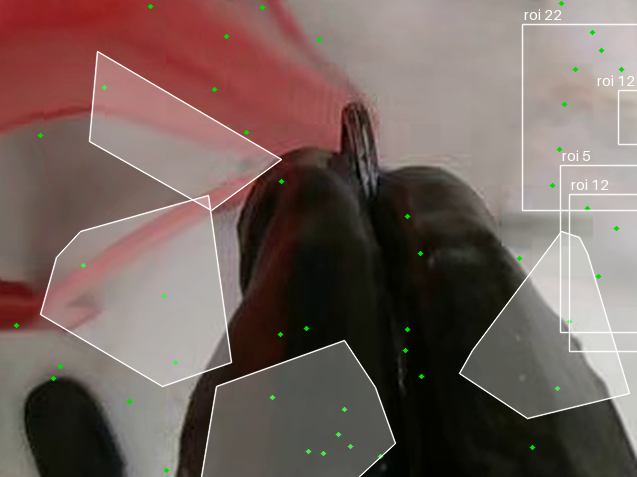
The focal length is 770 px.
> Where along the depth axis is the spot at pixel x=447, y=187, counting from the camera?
8.3cm
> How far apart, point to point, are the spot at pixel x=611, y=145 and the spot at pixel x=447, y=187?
60.0cm
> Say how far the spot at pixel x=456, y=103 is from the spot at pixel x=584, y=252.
16.5cm
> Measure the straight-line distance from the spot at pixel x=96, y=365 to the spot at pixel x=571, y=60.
49.0cm
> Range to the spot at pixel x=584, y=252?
64.0cm
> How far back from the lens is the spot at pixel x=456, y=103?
64.9cm
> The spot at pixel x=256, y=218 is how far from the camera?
9.1cm
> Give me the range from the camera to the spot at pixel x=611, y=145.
63.2cm
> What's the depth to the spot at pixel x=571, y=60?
63.3cm
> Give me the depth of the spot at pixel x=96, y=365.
69.8cm
